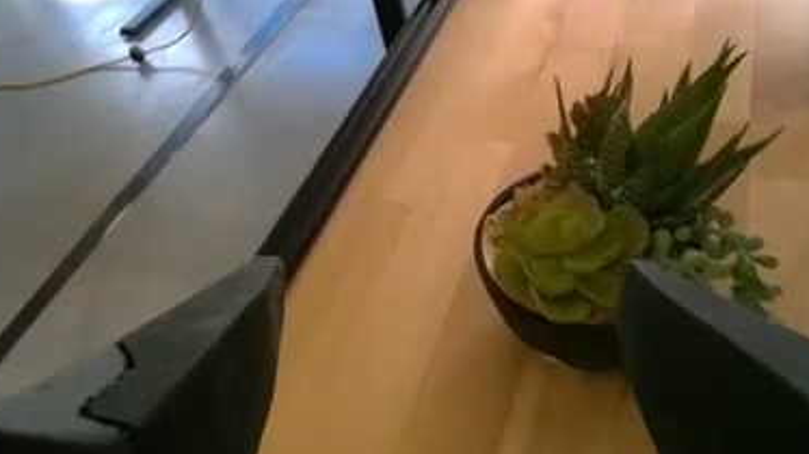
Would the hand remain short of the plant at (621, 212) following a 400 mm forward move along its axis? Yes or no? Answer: no
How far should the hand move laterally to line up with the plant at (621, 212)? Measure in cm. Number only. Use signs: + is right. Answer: 8.8
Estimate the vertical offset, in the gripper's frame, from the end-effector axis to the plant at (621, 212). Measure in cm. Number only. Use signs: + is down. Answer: 6.4
